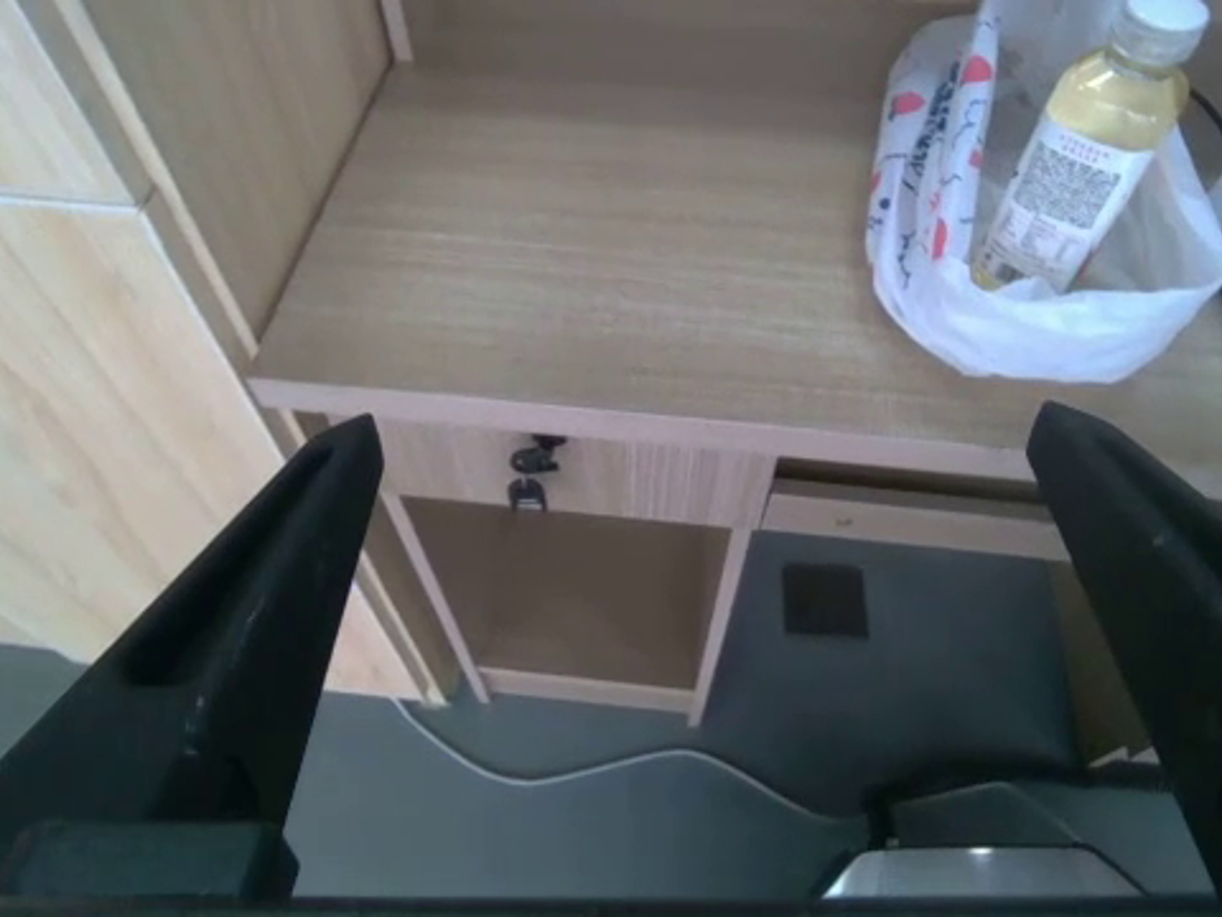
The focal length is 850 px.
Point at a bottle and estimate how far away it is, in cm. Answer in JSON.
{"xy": [1118, 98], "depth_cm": 41.5}
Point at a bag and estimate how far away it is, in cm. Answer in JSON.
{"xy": [1022, 332], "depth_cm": 43.4}
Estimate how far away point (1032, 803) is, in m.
1.05
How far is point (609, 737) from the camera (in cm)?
109.1
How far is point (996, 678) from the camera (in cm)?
113.5
